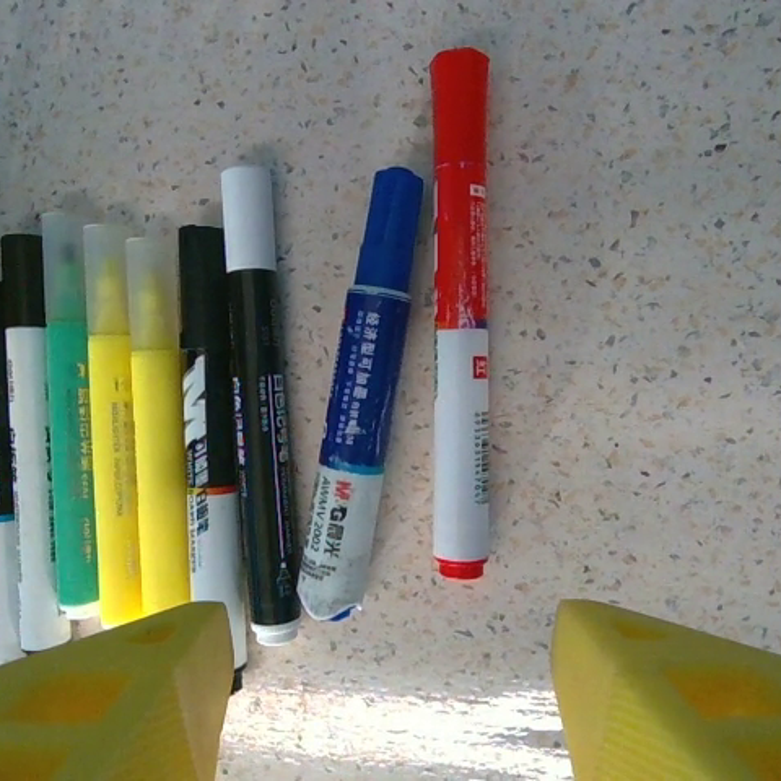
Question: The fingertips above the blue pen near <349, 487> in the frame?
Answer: No

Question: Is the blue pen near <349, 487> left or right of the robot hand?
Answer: Left

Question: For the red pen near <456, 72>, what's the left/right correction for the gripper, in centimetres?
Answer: 1.8 centimetres right

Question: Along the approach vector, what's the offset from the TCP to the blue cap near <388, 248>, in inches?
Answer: Approx. 4.2 inches

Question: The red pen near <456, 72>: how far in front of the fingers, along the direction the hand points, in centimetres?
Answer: Approx. 12.4 centimetres

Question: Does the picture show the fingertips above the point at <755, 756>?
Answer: Yes

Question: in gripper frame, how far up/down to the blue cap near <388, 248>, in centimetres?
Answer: 3.1 centimetres up

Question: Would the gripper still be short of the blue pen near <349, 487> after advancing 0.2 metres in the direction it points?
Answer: No

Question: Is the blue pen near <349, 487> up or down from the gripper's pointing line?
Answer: Down

